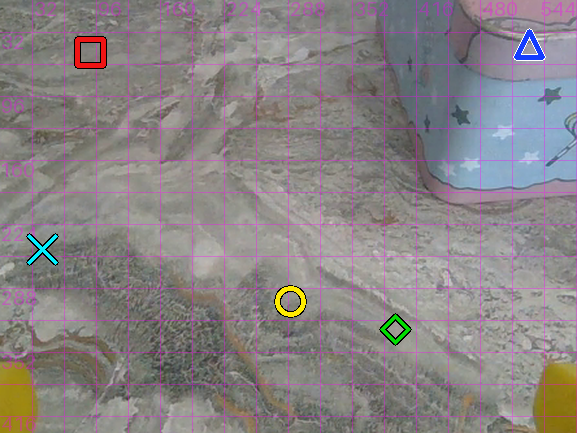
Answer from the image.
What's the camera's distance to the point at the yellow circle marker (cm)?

17.1 centimeters

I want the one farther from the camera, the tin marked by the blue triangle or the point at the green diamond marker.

The point at the green diamond marker

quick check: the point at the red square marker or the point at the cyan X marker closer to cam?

The point at the cyan X marker

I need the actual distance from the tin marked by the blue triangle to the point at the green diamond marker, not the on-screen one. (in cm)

9.2 centimeters

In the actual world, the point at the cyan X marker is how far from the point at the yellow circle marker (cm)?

9.4 centimeters

